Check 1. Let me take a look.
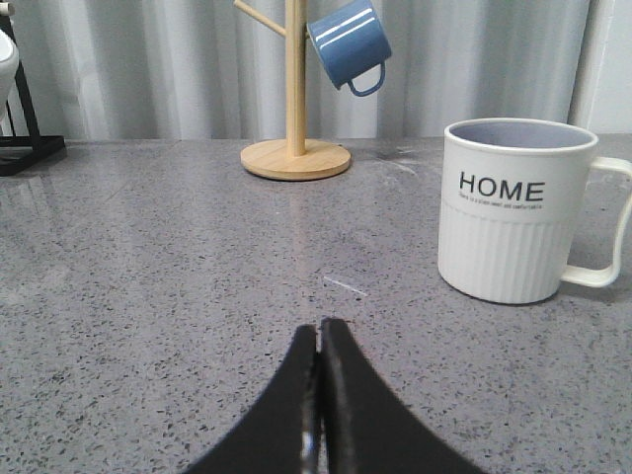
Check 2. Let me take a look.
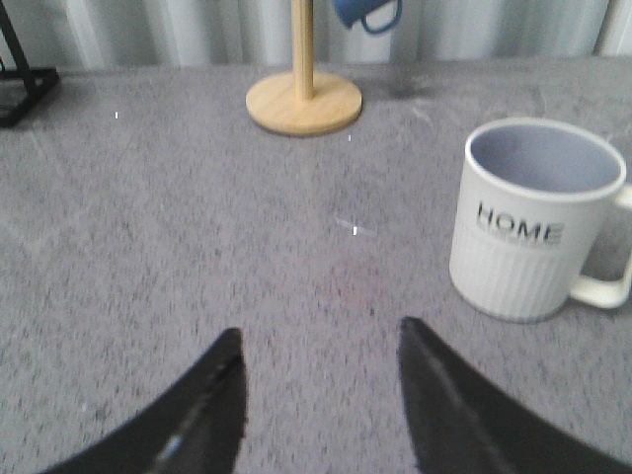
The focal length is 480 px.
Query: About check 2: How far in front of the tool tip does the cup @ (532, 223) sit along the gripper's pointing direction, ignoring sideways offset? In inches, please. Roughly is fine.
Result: 6
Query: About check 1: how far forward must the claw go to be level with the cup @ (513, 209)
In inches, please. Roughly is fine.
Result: 6
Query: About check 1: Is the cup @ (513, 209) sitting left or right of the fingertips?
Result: right
